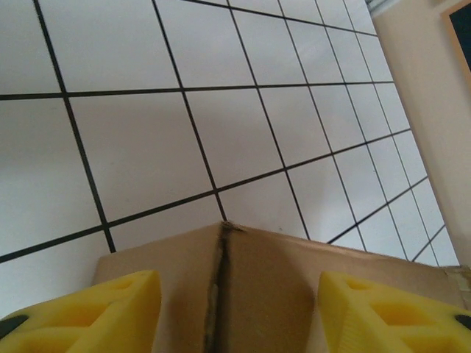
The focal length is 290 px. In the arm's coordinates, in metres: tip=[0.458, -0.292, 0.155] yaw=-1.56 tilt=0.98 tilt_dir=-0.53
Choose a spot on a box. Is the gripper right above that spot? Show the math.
Box: at (239, 284)
Spot straight below the gripper: (238, 284)
Error right in the image ≈ -0.009 m
Error up in the image ≈ 0.000 m
Image right, in the arm's axes = (cos(yaw), sin(yaw)) = (cos(-1.56), sin(-1.56)) = (0.011, -1.000)
Image up, in the arm's axes = (-sin(yaw), cos(yaw)) = (1.000, 0.011)
Move = error right × image right + error up × image up = -0.009 × (0.011, -1.000) + 0.000 × (1.000, 0.011) = (0.000, 0.009) m
Target = tip + move = (0.458, -0.292) + (0.000, 0.009) = (0.458, -0.283) m
Distance to move = √(0.000² + 0.009²) = 0.009 m
Lined up (within 0.02 m)? 0.009 < 0.02, so yes
